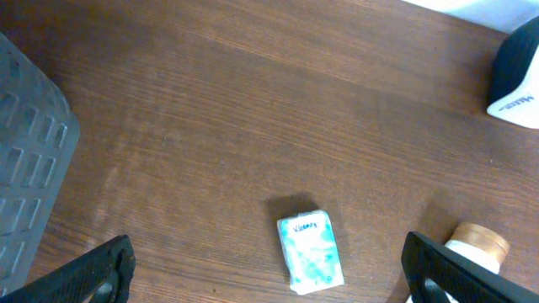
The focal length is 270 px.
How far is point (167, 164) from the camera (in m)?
0.304
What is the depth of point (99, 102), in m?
0.308
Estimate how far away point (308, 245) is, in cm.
27.7
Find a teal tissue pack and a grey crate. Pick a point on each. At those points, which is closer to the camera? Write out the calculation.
Teal tissue pack: pixel (306, 231), depth ≈ 28.0 cm
Grey crate: pixel (40, 130), depth ≈ 21.7 cm
Depths: 21.7 < 28.0
Closer: grey crate
